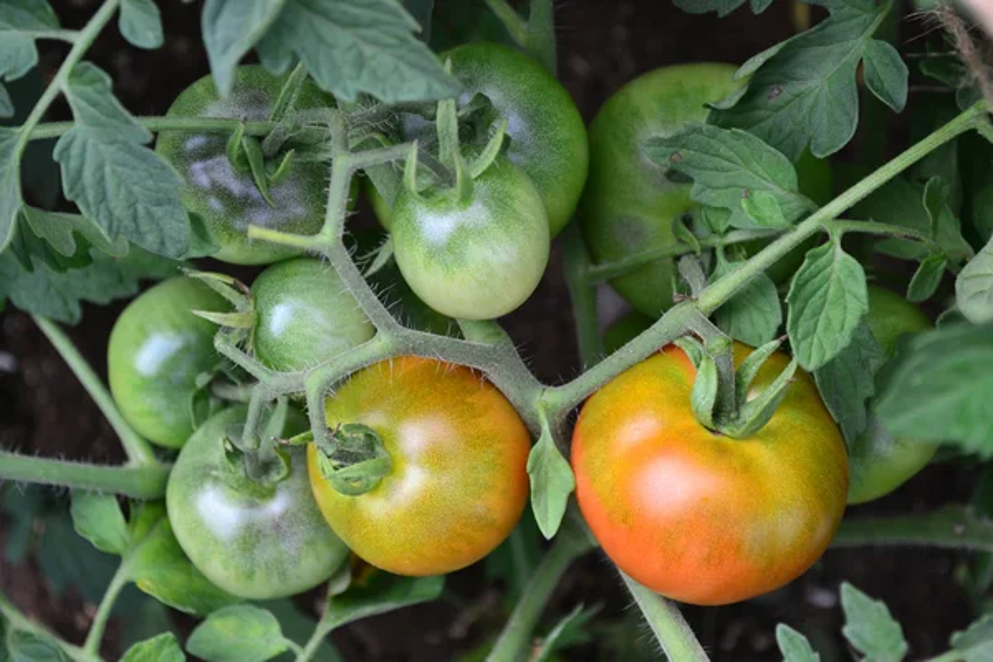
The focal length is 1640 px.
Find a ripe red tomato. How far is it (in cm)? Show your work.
Position in the image: (705, 484)
Edges: (573, 447), (838, 520)
Size in the image = √((838 − 573)² + (520 − 447)²) = 275 px
Physical size ≈ 7.2 cm
Depth = focal length × physical size ÷ size in the image = 1640 × 7.2 ÷ 275 = 42.9 cm
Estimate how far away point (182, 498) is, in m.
0.486
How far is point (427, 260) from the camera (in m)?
0.415
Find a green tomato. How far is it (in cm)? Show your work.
Position in the image: (639, 181)
Edges: (619, 290), (669, 68)
Size in the image = √((669 − 619)² + (290 − 68)²) = 228 px
Physical size ≈ 6.9 cm
Depth = focal length × physical size ÷ size in the image = 1640 × 6.9 ÷ 228 = 49.6 cm
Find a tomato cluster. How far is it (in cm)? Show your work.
Position in the image: (447, 409)
Edges: (129, 310), (930, 449)
Size in the image = √((930 − 129)² + (449 − 310)²) = 813 px
Physical size ≈ 22.7 cm
Depth = focal length × physical size ÷ size in the image = 1640 × 22.7 ÷ 813 = 45.8 cm
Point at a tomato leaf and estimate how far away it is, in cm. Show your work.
Position in the image: (733, 174)
Edges: (657, 136), (810, 211)
Size in the image = √((810 − 657)² + (211 − 136)²) = 170 px
Physical size ≈ 4.6 cm
Depth = focal length × physical size ÷ size in the image = 1640 × 4.6 ÷ 170 = 44.4 cm
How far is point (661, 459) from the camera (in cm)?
42.5
